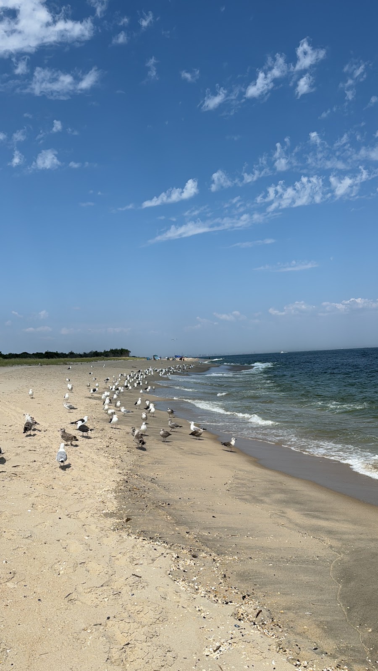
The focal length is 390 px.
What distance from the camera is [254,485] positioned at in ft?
31.4

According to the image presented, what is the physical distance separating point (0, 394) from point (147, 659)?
2011cm

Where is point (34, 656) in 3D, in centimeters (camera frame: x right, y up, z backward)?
(-143, -296, -355)

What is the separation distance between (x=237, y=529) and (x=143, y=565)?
220cm

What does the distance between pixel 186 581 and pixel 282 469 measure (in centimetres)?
727

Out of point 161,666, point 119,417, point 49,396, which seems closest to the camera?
point 161,666

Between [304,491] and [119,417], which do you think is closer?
[304,491]

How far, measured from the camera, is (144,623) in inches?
160

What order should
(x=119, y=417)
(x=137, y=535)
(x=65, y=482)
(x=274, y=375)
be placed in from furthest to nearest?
(x=274, y=375) > (x=119, y=417) > (x=65, y=482) > (x=137, y=535)

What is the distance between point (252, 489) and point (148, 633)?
5.61 meters

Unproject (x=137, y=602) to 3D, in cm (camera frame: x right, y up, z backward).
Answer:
(-58, -303, -436)

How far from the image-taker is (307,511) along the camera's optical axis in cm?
791

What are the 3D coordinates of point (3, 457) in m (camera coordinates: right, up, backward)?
(-4.32, -2.86, -9.01)

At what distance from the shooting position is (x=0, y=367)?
55469mm

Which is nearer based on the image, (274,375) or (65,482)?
(65,482)

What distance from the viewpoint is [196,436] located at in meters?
15.2

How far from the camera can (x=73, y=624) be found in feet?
13.1

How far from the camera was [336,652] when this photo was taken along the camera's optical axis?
3992mm

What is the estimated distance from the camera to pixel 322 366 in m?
67.2

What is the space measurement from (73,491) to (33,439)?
4265mm

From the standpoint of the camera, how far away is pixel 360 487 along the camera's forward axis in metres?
9.77

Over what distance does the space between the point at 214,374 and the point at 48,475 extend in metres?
50.5
